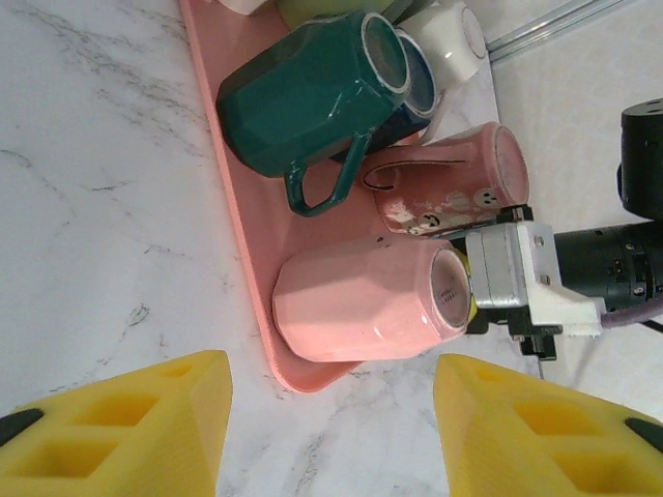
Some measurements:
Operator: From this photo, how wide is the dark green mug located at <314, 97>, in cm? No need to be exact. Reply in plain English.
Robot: The real width of the dark green mug located at <314, 97> is roughly 8 cm.
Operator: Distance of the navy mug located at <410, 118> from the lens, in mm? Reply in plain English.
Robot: The navy mug located at <410, 118> is at a depth of 306 mm.
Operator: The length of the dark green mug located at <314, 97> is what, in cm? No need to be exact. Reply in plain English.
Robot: The overall length of the dark green mug located at <314, 97> works out to 13 cm.
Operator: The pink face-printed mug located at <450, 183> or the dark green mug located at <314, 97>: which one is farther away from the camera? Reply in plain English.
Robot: In this photo, of the pink face-printed mug located at <450, 183> and the dark green mug located at <314, 97>, the more distant one is the pink face-printed mug.
